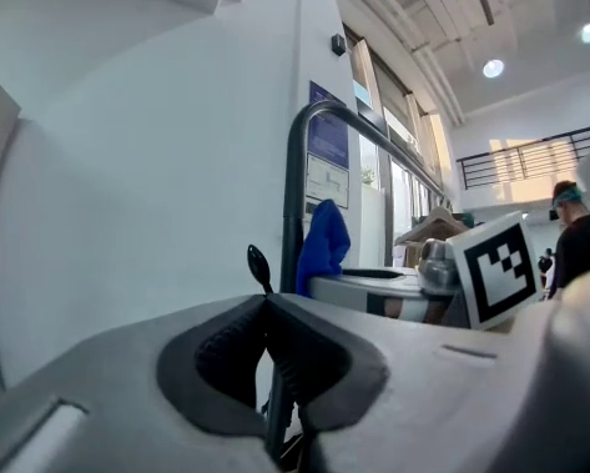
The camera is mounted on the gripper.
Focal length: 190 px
Distance of the spot at pixel (x=226, y=38) from camera < 13 in? (Y/N)
N

Distance of the spot at pixel (x=301, y=229) from camera < 13 in? (Y/N)
Y

Distance of the spot at pixel (x=332, y=91) from camera < 30 in? (Y/N)
N

Distance of the spot at pixel (x=429, y=236) from camera < 58 in? (Y/N)
Y

Distance of the spot at pixel (x=278, y=235) from camera < 20 in? (Y/N)
N

Distance of the spot at pixel (x=338, y=241) from camera < 3.1 in? (Y/N)
N

Estimate how far from the lens the spot at pixel (x=319, y=80) is. [inches] Roughly is fine. Just the number.
34

The spot at pixel (x=301, y=229) from the spot at pixel (x=338, y=241), distance in inches? Roughly is fine. Just the number.
2

